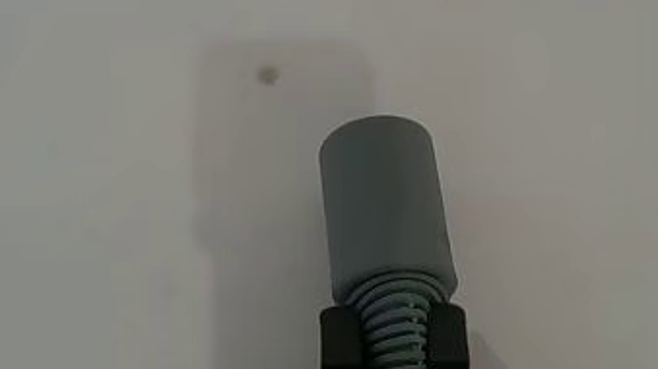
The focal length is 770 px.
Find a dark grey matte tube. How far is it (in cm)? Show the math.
Location: (379, 162)
Endpoints: (327, 214), (441, 203)
Size in pixels = √((441 - 327)² + (214 - 203)²) = 115 px
Physical size ≈ 2.5 cm
Distance = focal length × physical size / size in pixels = 770 × 2.5 / 115 = 16.7 cm
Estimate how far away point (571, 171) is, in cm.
18.0
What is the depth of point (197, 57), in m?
0.190
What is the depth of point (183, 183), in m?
0.179
